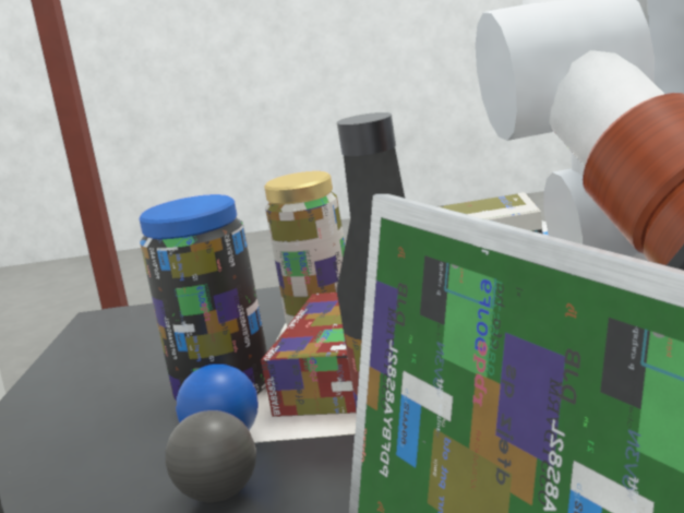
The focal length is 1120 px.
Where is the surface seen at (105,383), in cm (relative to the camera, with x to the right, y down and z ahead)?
(-19.8, 10.7, 93.8)

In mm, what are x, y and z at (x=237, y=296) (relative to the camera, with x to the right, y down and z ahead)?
(-78, 29, 828)

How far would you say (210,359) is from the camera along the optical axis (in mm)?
829

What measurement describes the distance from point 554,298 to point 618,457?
5.8 cm

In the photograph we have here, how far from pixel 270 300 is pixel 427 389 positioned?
64.5 cm

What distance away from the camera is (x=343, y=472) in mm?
714

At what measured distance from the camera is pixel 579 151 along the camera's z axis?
1.915ft

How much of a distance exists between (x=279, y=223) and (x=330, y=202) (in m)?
0.045

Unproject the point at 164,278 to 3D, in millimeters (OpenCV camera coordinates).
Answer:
(-130, 16, 817)

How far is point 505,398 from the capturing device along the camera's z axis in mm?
402

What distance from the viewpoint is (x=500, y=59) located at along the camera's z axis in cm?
60.1

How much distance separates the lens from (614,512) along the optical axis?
35.1 centimetres

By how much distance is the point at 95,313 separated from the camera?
44.80 inches

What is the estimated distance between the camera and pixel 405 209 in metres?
0.465

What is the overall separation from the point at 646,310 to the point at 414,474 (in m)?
0.156

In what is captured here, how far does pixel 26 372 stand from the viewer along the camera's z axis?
99.7 cm

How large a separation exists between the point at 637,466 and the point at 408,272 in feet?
0.487
